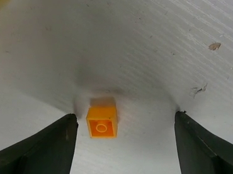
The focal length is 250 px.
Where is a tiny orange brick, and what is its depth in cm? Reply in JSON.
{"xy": [102, 119], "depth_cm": 14.3}
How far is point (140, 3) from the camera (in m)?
0.115
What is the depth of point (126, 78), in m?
0.138
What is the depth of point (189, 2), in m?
0.114
